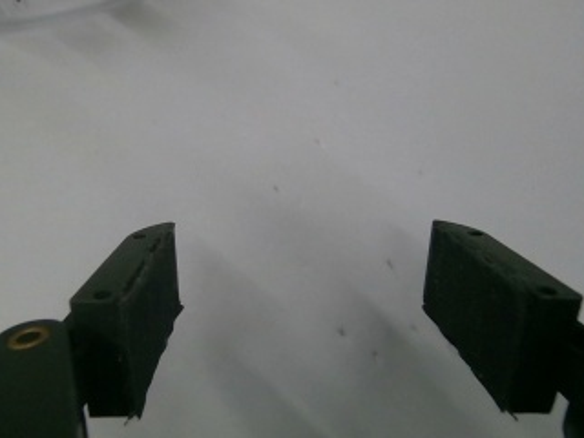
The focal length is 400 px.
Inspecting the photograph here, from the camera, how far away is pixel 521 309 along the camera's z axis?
6.9 cm

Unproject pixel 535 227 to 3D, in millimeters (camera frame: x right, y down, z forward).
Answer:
(81, 3, 137)

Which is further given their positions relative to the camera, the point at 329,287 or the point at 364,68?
the point at 364,68

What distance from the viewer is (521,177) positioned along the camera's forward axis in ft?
0.480

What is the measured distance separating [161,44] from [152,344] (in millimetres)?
142

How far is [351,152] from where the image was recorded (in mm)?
147

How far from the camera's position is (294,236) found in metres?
0.130

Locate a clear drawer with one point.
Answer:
(37, 10)

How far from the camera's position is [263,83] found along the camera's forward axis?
0.162 metres

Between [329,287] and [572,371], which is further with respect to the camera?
[329,287]

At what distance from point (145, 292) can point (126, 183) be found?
0.077m

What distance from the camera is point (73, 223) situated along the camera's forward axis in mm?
128

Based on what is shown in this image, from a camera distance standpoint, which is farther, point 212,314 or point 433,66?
point 433,66

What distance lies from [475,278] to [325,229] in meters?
0.058

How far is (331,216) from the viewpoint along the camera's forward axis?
13.4cm

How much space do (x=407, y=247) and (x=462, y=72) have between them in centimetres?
8.8

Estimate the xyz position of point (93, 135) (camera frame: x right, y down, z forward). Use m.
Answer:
(-0.075, -0.031, 0.145)

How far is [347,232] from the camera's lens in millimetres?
132
